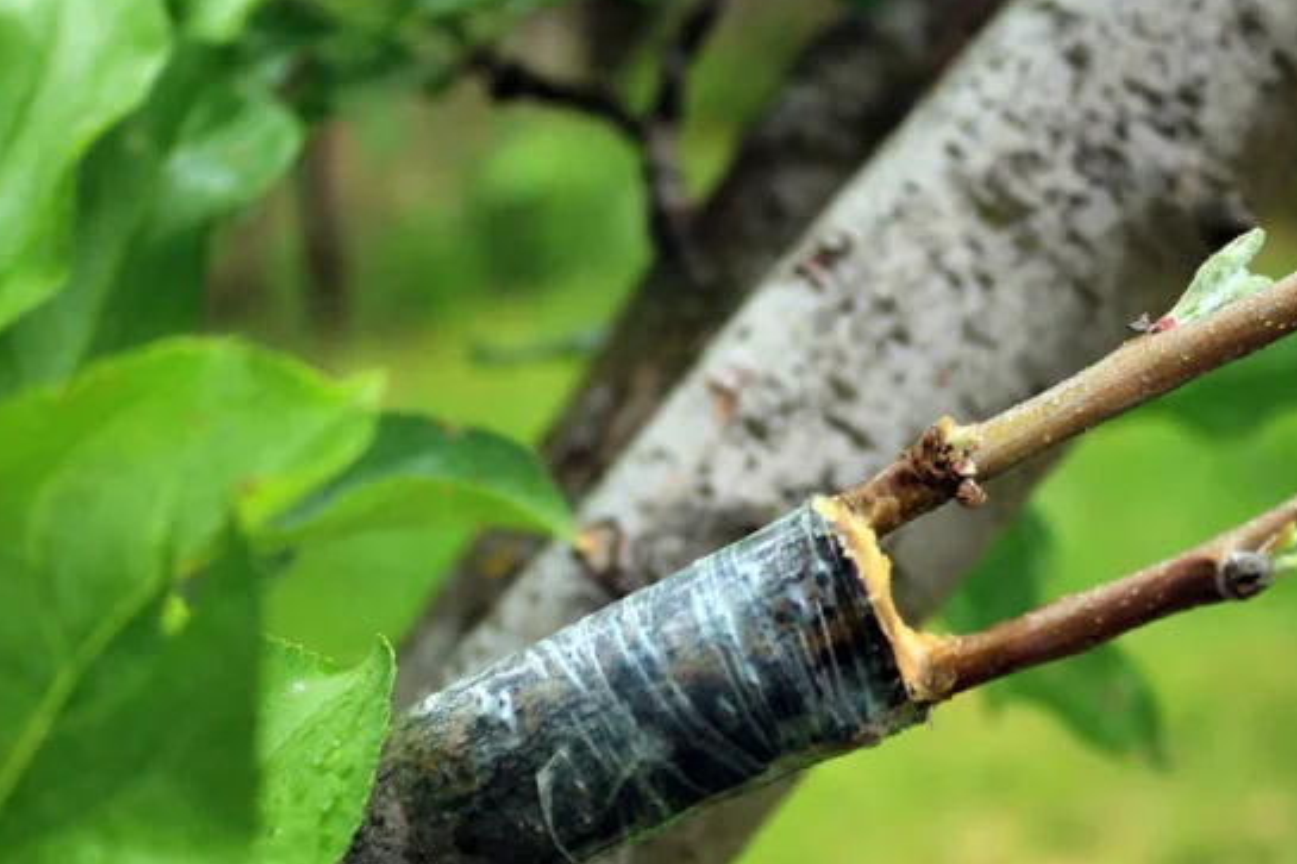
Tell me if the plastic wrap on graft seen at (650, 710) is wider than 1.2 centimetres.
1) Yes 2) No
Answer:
1)
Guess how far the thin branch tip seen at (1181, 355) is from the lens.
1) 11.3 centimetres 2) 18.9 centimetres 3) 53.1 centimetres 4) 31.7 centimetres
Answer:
4)
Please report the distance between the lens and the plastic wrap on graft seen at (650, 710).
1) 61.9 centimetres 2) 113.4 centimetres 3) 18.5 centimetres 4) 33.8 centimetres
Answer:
4)
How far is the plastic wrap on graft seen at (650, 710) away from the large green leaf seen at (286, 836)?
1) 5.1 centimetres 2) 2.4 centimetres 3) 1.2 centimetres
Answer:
1)
